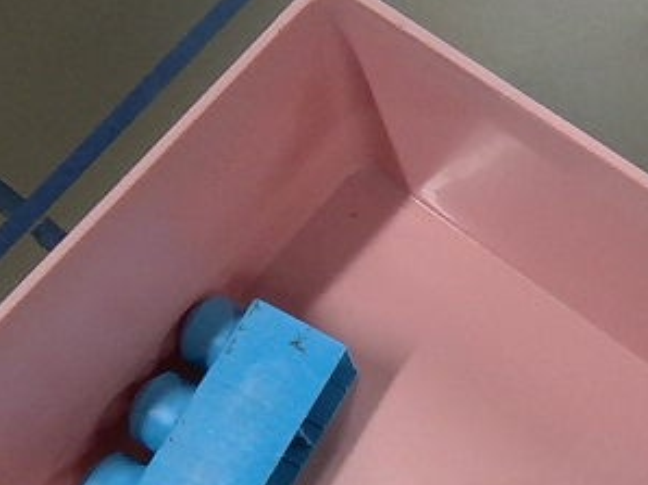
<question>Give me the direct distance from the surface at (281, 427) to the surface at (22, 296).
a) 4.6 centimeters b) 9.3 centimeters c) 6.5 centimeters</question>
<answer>b)</answer>
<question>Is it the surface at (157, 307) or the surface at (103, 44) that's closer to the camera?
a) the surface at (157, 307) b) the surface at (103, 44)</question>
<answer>a)</answer>
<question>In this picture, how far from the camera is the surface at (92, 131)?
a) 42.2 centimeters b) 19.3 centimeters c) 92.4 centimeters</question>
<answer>a)</answer>
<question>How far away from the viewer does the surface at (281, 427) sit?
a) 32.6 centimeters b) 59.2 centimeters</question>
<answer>a)</answer>
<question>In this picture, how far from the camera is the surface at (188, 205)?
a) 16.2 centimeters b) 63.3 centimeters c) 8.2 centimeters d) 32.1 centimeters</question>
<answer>d)</answer>
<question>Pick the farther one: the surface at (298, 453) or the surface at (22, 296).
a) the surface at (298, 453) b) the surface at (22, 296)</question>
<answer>a)</answer>
